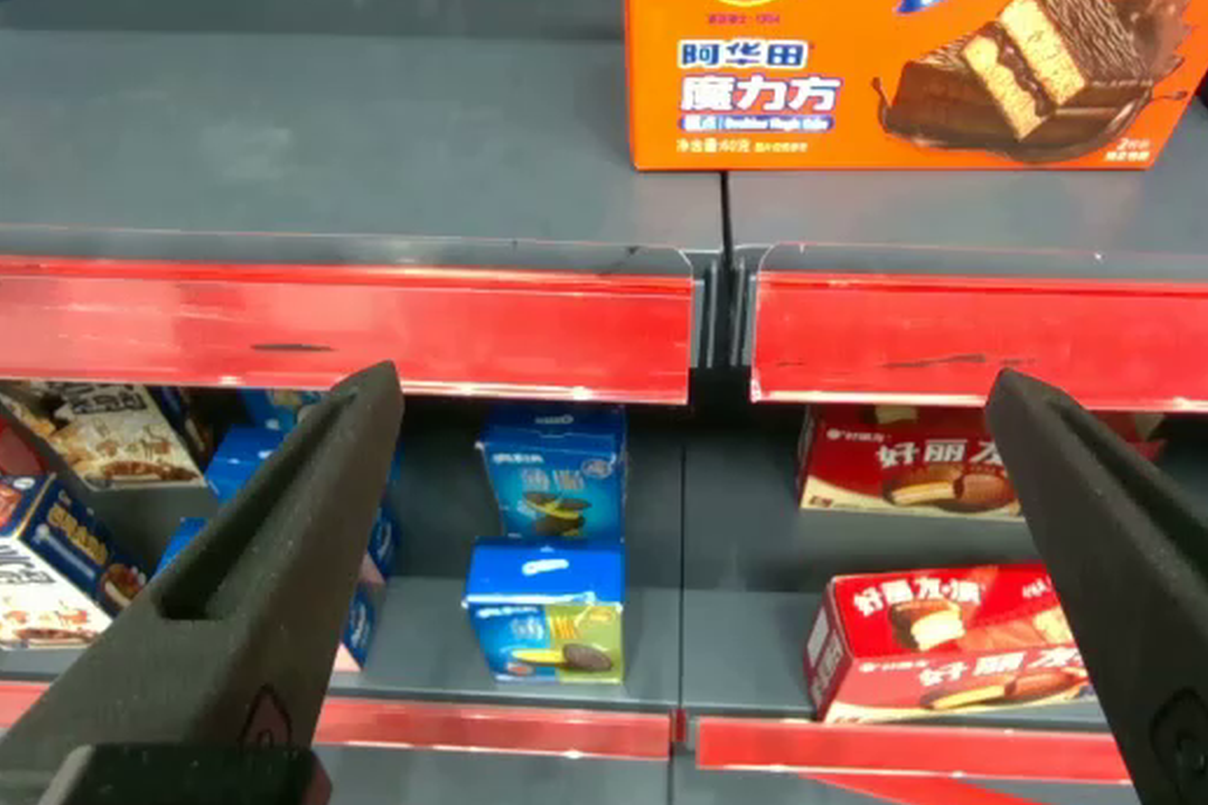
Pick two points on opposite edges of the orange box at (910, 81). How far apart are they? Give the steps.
Actual span ≈ 16.9 cm
Opposite edges: (630, 81), (1197, 81)
Span in the image = 1197 - 630 = 567 px
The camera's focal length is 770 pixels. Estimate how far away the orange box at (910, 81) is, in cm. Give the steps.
Distance from the camera = focal length × actual span / span in the image = 770 × 16.9 / 567 = 23.0 cm
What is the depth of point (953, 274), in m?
0.228
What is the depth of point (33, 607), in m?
0.507
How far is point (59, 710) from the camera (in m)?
0.065
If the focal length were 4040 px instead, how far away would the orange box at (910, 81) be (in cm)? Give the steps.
Distance from the camera = focal length × actual span / span in the image = 4040 × 16.9 / 567 = 120.4 cm
